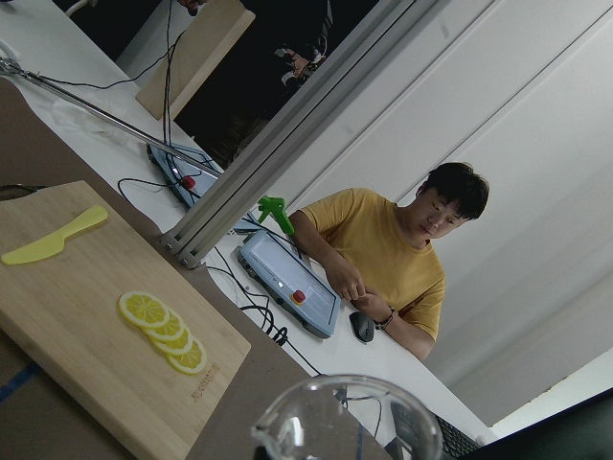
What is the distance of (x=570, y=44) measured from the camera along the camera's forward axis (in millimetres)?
2181

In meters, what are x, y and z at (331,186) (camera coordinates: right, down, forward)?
(0.139, -0.242, 2.546)

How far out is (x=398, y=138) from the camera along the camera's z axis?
95.42 inches

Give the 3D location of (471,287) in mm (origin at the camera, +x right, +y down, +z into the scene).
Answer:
(964, 344, 2602)

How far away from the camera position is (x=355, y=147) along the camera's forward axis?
2.47 m

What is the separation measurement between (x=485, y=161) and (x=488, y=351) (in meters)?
1.02

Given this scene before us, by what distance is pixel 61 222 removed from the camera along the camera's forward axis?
520mm

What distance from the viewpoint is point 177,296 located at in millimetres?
578

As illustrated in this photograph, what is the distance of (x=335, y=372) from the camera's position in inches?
38.65

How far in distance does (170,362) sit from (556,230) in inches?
97.82

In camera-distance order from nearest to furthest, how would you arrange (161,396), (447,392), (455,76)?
(161,396)
(447,392)
(455,76)

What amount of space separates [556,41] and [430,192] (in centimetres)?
137.9

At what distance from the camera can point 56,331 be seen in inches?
16.37

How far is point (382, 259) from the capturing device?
148.5 cm

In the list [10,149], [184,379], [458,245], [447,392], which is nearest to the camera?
[184,379]

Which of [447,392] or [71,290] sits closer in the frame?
[71,290]

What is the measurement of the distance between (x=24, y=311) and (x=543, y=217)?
8.414ft

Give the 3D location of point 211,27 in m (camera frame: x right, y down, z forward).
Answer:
(-0.255, -0.532, 1.171)

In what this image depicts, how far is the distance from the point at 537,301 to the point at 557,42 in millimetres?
1300

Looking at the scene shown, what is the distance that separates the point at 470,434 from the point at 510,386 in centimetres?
100.9

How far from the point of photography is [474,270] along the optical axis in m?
2.57

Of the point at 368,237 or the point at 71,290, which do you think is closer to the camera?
the point at 71,290
